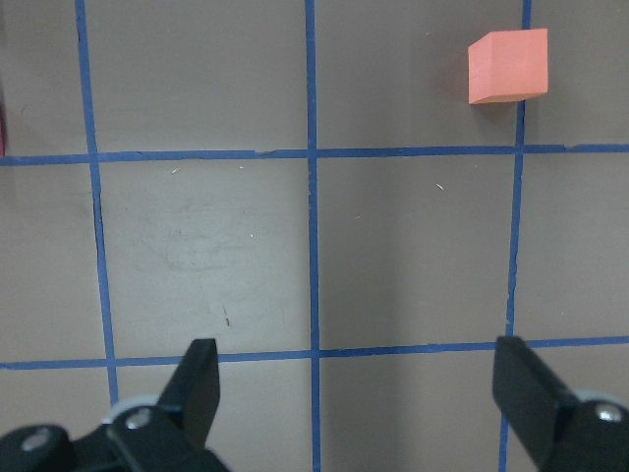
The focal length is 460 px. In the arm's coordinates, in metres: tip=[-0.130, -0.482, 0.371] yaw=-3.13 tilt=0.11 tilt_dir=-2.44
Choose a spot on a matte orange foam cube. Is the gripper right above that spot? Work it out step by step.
Matte orange foam cube: pixel (507, 59)
Going straight down, the gripper lands at: (312, 224)
Gap right in the image ~ 0.194 m
Gap up in the image ~ 0.167 m
Image right, in the arm's axes = (cos(yaw), sin(yaw)) = (cos(-3.13), sin(-3.13)) = (-1.000, -0.012)
Image up, in the arm's axes = (-sin(yaw), cos(yaw)) = (0.012, -1.000)
Move = gap right * image right + gap up * image up = 0.194 * (-1.000, -0.012) + 0.167 * (0.012, -1.000) = (-0.192, -0.169) m
Goal = tip + move = (-0.130, -0.482) + (-0.192, -0.169) = (-0.322, -0.651) m
Distance to move = sqrt((-0.192)**2 + (-0.169)**2) = 0.256 m
Lined up (within 0.02 m)? 0.256 >= 0.02, so no
